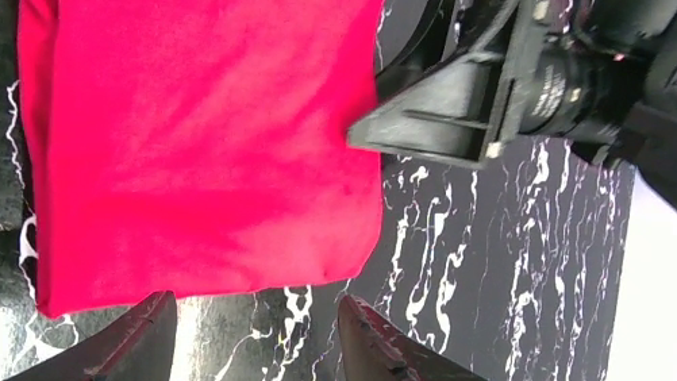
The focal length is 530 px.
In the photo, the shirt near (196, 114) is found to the left of the gripper.
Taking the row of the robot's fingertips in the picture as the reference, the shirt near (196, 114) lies above it.
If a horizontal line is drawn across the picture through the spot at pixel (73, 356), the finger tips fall above it.
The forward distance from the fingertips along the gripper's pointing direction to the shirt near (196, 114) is 14.2 cm.
